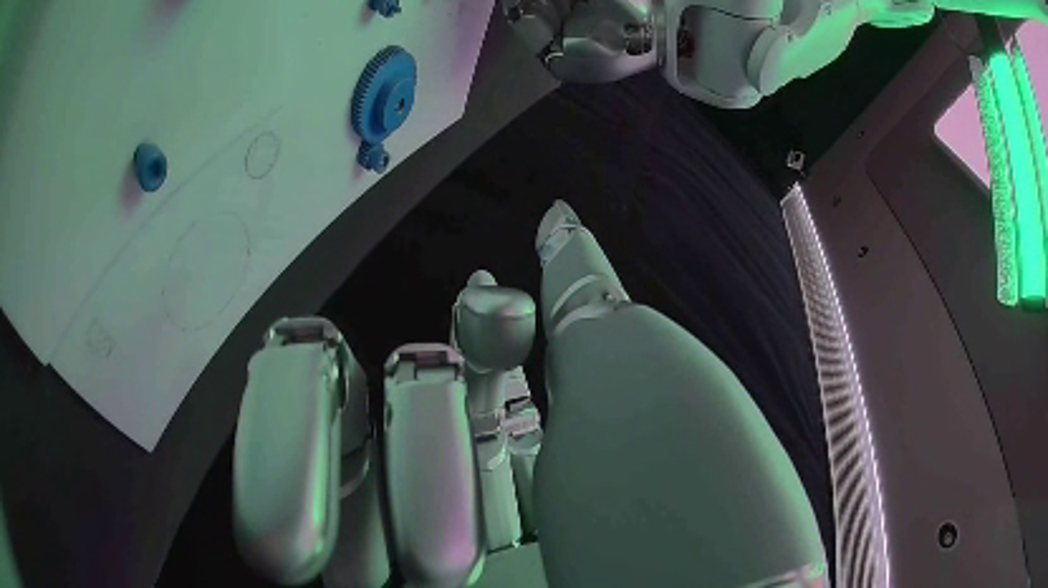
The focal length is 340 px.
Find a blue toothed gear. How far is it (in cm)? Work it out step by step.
Location: (385, 89)
Edges: (365, 142), (403, 49)
Apparent span = √((403 − 365)² + (142 − 49)²) = 100 px
Physical span ≈ 5.9 cm
Distance = focal length × physical span ÷ apparent span = 340 × 5.9 ÷ 100 = 20.1 cm
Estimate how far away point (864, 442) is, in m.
1.14
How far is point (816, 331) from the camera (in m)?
1.71
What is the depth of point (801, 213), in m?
2.42
